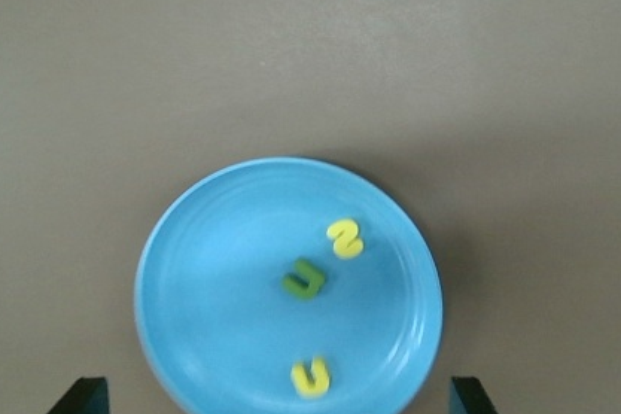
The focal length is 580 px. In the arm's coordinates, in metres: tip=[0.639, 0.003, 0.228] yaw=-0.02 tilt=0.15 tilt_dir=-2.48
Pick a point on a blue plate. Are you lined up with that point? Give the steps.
Blue plate: at (225, 332)
Where the gripper would land: (338, 209)
Gap right in the image ≈ -0.078 m
Gap up in the image ≈ -0.086 m
Image right, in the arm's axes = (cos(yaw), sin(yaw)) = (cos(-0.02), sin(-0.02)) = (1.000, -0.020)
Image up, in the arm's axes = (-sin(yaw), cos(yaw)) = (0.020, 1.000)
Move = gap right * image right + gap up * image up = -0.078 * (1.000, -0.020) + (-0.086) * (0.020, 1.000) = (-0.080, -0.084) m
Target = tip + move = (0.639, 0.003) + (-0.080, -0.084) = (0.559, -0.081) m
Length of the move = sqrt((-0.080)^2 + (-0.084)^2) = 0.116 m
Lined up (within 0.02 m)? 0.116 >= 0.02, so no
